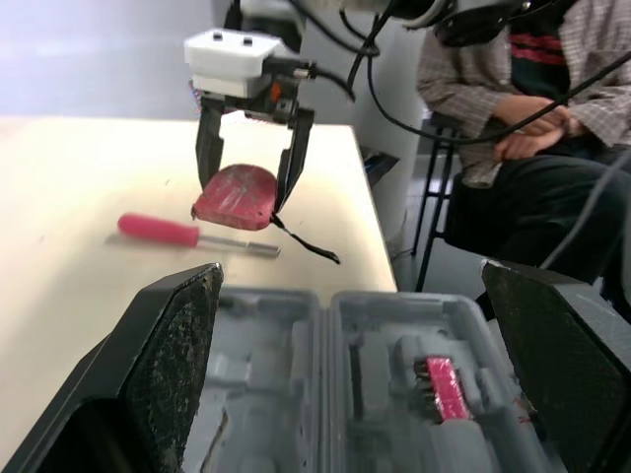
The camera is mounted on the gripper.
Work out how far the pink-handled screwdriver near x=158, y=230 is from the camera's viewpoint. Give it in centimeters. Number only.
39.6
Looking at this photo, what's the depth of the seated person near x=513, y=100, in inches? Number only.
34.3
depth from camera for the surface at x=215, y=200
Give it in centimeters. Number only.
29.2
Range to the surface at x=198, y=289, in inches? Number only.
3.4
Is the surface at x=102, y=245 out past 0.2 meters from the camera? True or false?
True.
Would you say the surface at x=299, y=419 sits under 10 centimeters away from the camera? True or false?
False.
